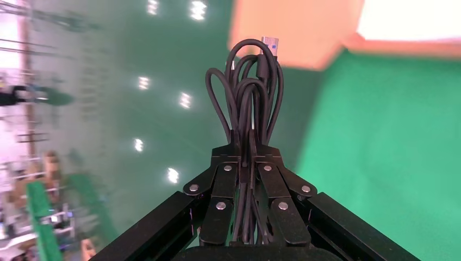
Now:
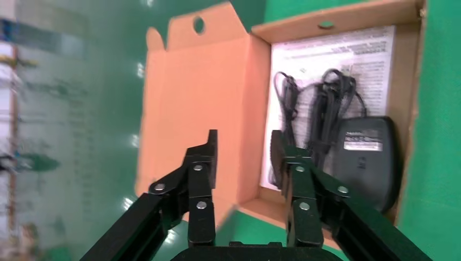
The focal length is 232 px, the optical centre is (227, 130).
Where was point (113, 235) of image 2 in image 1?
on the gripper
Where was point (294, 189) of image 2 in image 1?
on the gripper
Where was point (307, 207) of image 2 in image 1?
on the gripper
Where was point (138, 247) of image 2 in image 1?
on the gripper
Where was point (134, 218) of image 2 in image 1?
on the gripper
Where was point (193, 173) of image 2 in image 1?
on the gripper
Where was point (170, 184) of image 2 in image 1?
on the gripper
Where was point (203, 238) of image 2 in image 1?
on the gripper
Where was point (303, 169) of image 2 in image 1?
on the gripper
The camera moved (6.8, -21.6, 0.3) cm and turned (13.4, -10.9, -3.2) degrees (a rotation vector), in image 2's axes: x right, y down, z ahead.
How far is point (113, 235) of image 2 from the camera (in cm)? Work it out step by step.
In image 1: it moves with the camera, so can't triangulate
Estimated depth ≈ 8.0 cm
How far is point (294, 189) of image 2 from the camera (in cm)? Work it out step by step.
In image 1: it moves with the camera, so can't triangulate
Estimated depth ≈ 10.2 cm
